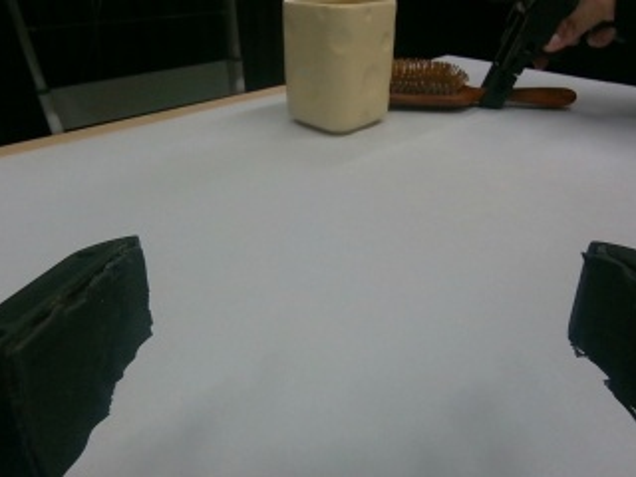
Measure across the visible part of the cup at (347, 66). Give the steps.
Real span ≈ 9.9 cm
Endpoints: (285, 66), (390, 66)
Apparent span = 390 − 285 = 105 px
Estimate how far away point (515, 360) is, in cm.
18.4
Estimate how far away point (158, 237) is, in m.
0.268
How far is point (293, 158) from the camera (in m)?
0.369
